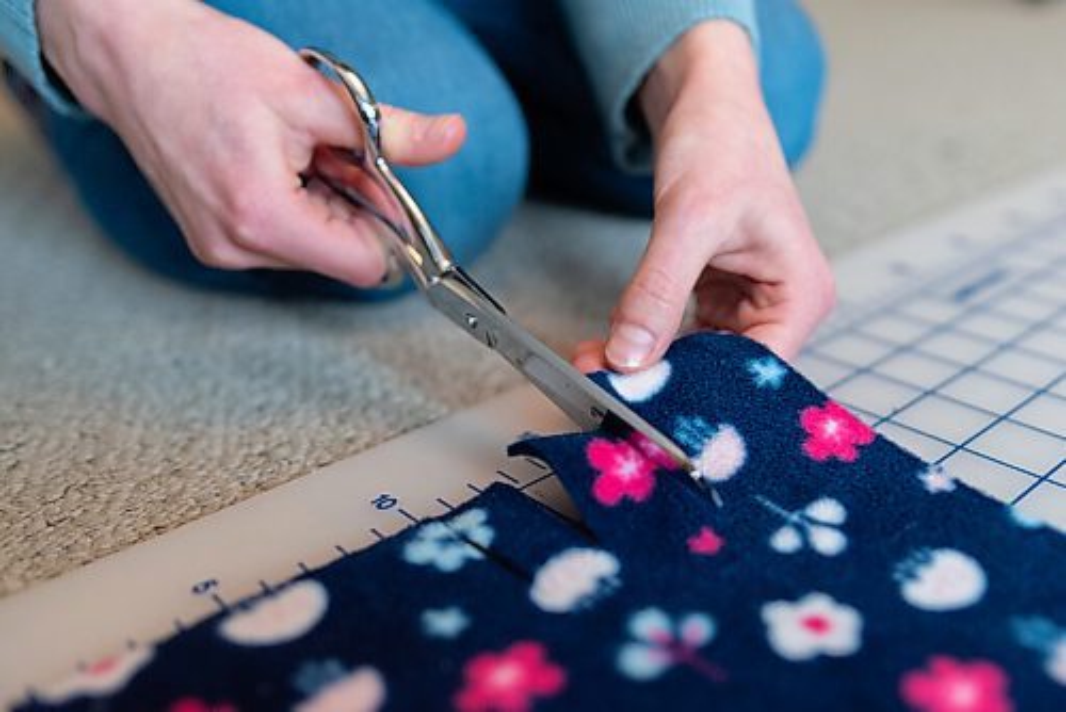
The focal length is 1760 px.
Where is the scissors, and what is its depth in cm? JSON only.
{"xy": [459, 284], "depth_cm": 58.1}
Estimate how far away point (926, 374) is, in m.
0.648
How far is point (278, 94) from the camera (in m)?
0.606
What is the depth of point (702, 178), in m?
0.596
